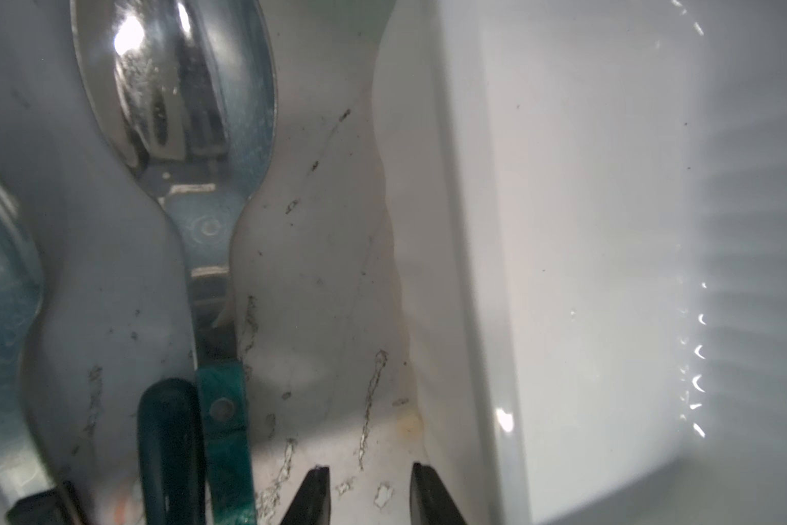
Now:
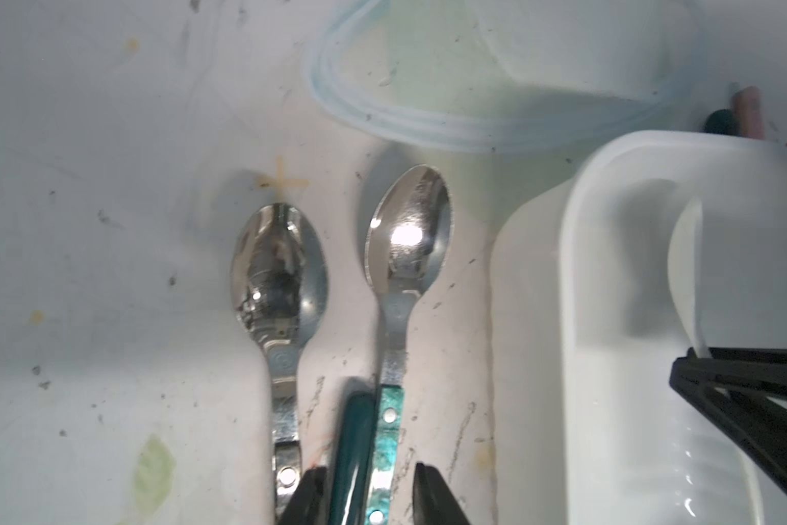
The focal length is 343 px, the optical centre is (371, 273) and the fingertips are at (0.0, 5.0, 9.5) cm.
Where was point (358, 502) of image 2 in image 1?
out of view
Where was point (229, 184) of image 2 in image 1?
out of view
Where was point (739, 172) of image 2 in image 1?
out of view
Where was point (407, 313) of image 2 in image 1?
[223, 231]
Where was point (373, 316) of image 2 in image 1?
[167, 245]
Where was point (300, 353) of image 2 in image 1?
[39, 337]
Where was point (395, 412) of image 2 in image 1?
[232, 403]
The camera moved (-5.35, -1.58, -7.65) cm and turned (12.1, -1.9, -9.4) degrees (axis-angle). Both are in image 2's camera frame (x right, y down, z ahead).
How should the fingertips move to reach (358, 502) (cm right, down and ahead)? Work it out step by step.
Match in image 1: out of view, so can't triangulate
Depth ≈ 16.0 cm
Right of the camera ≈ -0.6 cm
Down from the camera ≈ 9.9 cm
Offset = (right, down, depth) − fingertips = (-0.6, 9.9, 16.0) − (0.0, 5.0, 9.5) = (-0.6, 4.9, 6.5) cm
If I closed now, would that point be between the fingertips? no
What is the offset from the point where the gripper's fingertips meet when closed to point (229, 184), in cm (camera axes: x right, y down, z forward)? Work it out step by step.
Match in image 1: out of view, so can't triangulate
Depth ≈ 16.0 cm
Right of the camera ≈ -6.6 cm
Down from the camera ≈ -3.9 cm
Offset = (right, down, depth) − fingertips = (-6.6, -3.9, 16.0) − (0.0, 5.0, 9.5) = (-6.6, -8.9, 6.5) cm
If I closed now, would that point be between the fingertips? no
